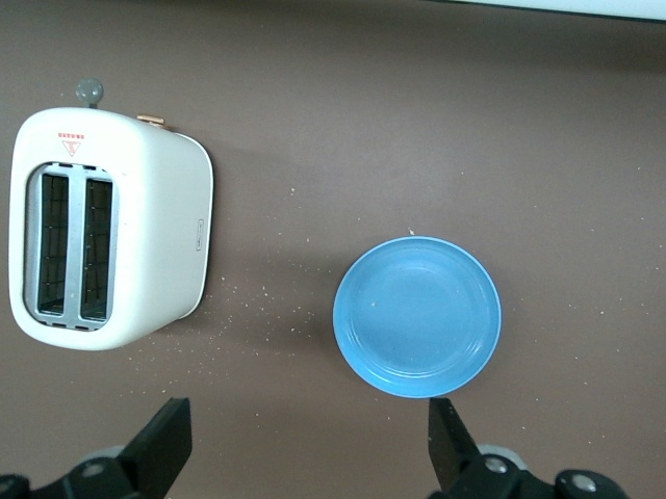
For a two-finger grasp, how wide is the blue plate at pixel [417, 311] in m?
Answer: 0.198
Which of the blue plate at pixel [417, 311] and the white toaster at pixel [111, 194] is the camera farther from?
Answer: blue plate
